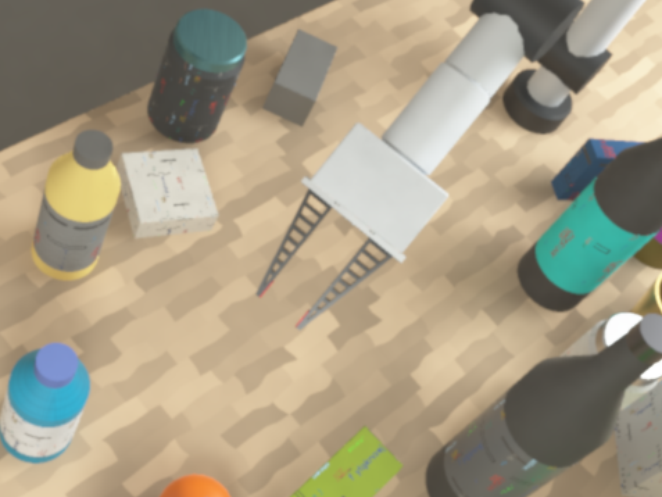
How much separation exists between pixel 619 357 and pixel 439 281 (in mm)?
349

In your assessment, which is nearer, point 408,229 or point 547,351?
point 408,229

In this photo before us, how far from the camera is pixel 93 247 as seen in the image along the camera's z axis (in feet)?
2.95

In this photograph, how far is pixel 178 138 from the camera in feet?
3.41

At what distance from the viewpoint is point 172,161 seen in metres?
1.00

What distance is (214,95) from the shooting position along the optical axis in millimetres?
992

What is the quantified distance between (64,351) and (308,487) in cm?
20.1

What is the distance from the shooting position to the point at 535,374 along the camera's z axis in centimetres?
80.9

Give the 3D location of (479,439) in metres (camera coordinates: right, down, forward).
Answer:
(0.120, 0.154, 0.863)

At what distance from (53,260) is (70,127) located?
0.17 metres

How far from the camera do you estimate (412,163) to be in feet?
2.61

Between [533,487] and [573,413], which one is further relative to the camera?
[533,487]

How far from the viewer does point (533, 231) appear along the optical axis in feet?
3.79

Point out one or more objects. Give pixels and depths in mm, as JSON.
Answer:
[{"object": "box", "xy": [165, 192], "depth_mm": 981}]

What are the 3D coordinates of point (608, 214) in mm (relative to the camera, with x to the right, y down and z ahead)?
(255, -32, 984)

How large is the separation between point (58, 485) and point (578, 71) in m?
0.69

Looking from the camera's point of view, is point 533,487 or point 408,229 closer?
point 408,229

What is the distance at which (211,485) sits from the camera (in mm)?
820
